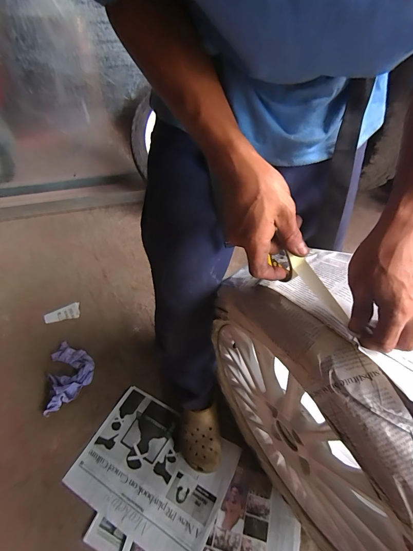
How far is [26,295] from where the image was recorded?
1.194 metres

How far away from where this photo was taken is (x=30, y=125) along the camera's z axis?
149.2cm

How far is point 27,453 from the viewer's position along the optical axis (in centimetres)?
79.3

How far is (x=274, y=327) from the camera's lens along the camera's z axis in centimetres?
35.5

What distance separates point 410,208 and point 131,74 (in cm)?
163.0

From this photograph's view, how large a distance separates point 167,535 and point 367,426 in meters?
0.641

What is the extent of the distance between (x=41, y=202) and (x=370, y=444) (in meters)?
1.776

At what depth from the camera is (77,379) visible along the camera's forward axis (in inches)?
35.52

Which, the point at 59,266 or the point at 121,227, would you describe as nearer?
the point at 59,266

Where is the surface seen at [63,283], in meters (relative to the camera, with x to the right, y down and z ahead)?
(-0.606, 0.034, 1.227)

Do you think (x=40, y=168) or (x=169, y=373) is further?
(x=40, y=168)

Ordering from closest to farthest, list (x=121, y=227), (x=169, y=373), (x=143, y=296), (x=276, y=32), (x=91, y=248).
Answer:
1. (x=276, y=32)
2. (x=169, y=373)
3. (x=143, y=296)
4. (x=91, y=248)
5. (x=121, y=227)

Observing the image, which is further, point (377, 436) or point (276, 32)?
point (377, 436)

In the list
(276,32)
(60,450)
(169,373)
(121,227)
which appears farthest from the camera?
(121,227)

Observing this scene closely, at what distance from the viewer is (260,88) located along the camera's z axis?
1.081ft

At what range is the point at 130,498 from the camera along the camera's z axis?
70.1 cm

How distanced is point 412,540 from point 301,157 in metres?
0.425

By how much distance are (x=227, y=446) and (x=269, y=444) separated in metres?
0.134

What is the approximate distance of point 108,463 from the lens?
0.756 metres

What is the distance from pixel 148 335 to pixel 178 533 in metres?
0.547

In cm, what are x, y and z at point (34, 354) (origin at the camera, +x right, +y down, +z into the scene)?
(-60.0, 27.5, 100.9)

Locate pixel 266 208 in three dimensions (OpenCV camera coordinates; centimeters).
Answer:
(5.5, -6.0, 26.2)

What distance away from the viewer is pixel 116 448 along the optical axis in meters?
0.778
